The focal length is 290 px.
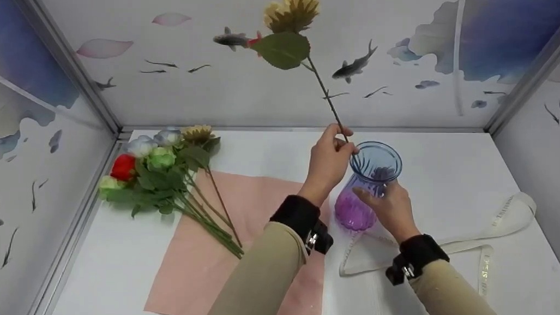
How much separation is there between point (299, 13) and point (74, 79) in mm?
659

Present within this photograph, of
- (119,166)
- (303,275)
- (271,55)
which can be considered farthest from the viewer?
(119,166)

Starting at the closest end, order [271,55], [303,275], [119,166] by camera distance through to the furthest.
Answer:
[271,55], [303,275], [119,166]

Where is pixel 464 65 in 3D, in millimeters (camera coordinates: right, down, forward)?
(490, -245, 760)

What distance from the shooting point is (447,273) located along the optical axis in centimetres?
42.1

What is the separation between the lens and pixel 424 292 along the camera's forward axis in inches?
17.04

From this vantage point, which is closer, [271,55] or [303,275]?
[271,55]

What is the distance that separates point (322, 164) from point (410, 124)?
612mm

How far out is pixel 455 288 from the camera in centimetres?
39.6

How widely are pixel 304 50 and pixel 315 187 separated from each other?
0.718 ft

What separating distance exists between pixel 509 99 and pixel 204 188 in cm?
90.9

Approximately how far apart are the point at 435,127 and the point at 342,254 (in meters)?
0.563

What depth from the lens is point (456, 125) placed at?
91.4 centimetres

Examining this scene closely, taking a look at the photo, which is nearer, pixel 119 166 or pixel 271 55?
pixel 271 55

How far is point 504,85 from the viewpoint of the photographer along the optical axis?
797mm

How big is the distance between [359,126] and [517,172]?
469 mm

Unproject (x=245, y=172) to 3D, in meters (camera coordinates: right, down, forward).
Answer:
(-0.095, 0.040, 0.794)

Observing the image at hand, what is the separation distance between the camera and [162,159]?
77.2cm

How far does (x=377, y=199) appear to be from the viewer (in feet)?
1.817

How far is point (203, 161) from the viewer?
811mm

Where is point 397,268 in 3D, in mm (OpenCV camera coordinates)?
(206, 195, 493)

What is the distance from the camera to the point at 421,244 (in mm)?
466
